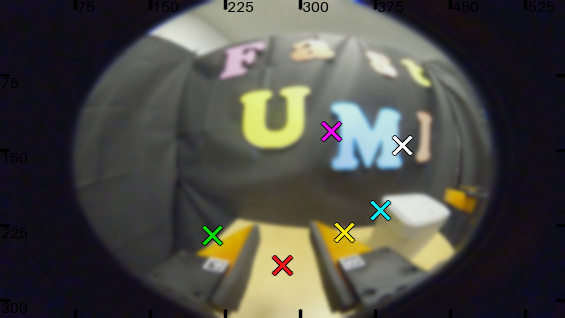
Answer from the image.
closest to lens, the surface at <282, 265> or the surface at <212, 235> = surface at <282, 265>
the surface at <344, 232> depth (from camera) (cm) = 62.1
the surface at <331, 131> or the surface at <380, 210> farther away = surface at <331, 131>
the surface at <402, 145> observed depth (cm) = 52.0
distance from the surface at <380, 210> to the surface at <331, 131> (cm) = 42.8
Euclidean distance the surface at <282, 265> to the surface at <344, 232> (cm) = 38.6
